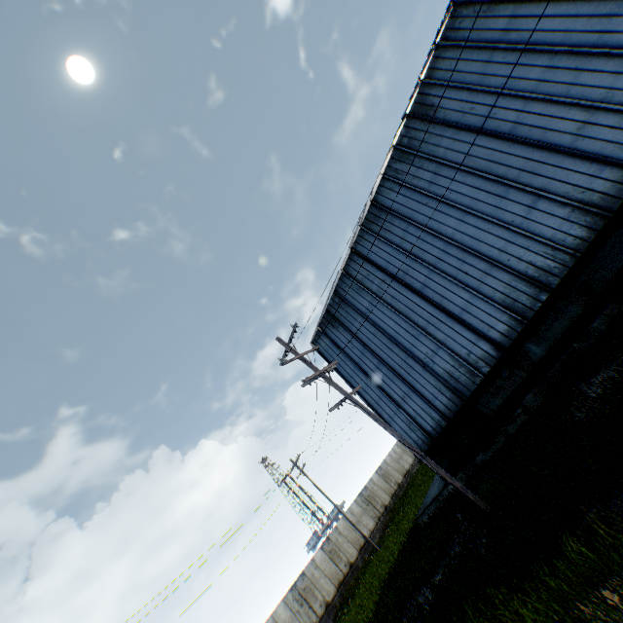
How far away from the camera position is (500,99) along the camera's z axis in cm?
1241

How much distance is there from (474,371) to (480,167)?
28.5ft

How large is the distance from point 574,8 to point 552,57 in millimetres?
1416

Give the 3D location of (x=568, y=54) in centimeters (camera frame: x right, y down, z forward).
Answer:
(891, -894, 1082)

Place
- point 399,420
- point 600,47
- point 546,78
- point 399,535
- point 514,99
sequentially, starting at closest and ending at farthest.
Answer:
point 600,47
point 546,78
point 514,99
point 399,420
point 399,535

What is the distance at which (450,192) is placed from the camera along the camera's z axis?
14.1 meters

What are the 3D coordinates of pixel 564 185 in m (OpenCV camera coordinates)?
(9.02, -4.50, 11.12)

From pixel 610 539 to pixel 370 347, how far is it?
13557mm

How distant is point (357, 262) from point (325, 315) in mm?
4307

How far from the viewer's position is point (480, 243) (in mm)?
13297

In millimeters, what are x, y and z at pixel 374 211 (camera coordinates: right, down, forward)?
(3468, -5510, 17203)

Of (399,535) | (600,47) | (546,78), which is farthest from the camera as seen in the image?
(399,535)

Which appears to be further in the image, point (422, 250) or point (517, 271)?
point (422, 250)

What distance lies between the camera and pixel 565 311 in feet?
37.6

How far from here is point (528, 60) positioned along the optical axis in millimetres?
11672

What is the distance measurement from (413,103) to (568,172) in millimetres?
7828

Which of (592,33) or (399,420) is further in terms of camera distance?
(399,420)

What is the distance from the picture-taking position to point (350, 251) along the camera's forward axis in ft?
61.1

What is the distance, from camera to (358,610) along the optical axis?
54.2ft

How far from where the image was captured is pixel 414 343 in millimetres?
15922

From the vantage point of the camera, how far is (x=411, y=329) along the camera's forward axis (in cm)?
1599

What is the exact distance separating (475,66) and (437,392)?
14.4 metres

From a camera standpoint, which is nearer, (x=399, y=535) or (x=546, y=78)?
(x=546, y=78)
